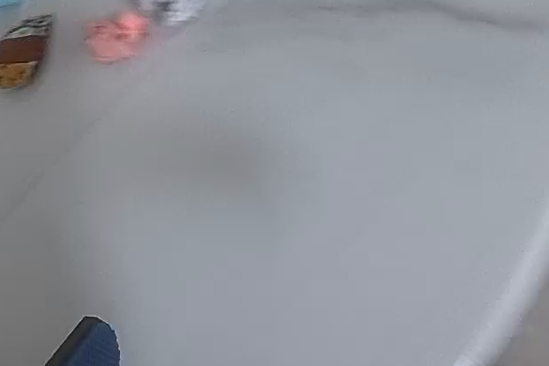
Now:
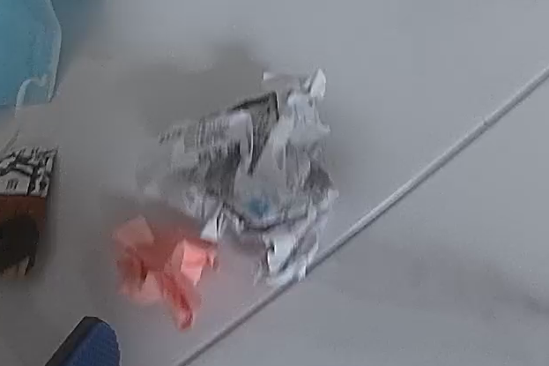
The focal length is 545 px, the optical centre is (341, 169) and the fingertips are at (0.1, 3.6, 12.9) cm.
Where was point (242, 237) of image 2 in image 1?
[161, 2]
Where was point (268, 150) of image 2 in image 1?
out of view
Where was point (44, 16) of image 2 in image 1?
out of view
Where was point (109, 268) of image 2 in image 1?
[84, 58]
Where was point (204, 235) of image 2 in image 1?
out of view
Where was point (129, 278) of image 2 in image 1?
[93, 45]
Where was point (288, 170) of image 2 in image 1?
out of view
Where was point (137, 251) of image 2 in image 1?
[98, 28]
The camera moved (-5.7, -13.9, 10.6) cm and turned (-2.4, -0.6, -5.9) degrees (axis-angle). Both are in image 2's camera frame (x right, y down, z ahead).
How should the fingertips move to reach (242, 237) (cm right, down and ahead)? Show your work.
Same point in image 1: (161, 2)
Lens distortion: too large to triangulate
Estimated depth: about 18.1 cm
Right of the camera = (x - centre x) * depth / focal length = (242 - 341) * 18.1 / 545 = -3.3 cm
Down from the camera = (y - centre y) * depth / focal length = (237 - 169) * 18.1 / 545 = 2.3 cm
Offset = (right, down, depth) - fingertips = (-3.3, 2.3, 18.1) - (0.1, 3.6, 12.9) = (-3.4, -1.3, 5.2) cm
If I closed now, would that point be between the fingertips? no
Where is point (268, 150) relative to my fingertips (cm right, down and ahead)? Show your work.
Same point in image 1: out of view, so can't triangulate
Estimated depth: about 15.8 cm
Right of the camera = (x - centre x) * depth / focal length = (268 - 341) * 15.8 / 545 = -2.1 cm
Down from the camera = (y - centre y) * depth / focal length = (150 - 169) * 15.8 / 545 = -0.6 cm
Offset = (right, down, depth) - fingertips = (-2.1, -0.6, 15.8) - (0.1, 3.6, 12.9) = (-2.2, -4.2, 2.9) cm
If I closed now, would that point be between the fingertips? no
